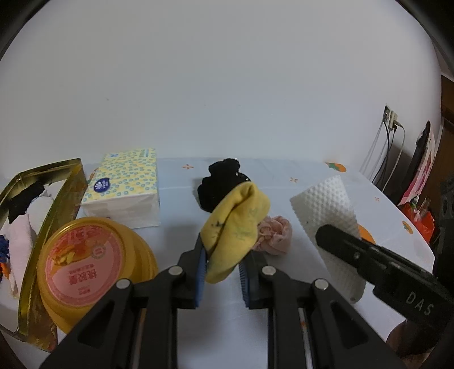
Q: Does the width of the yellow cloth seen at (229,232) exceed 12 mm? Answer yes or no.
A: yes
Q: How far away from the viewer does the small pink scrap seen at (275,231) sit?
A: 17.9 cm
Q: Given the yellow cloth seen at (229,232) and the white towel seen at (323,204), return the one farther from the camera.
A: the white towel
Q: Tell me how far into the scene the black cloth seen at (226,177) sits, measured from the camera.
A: 21.2 cm
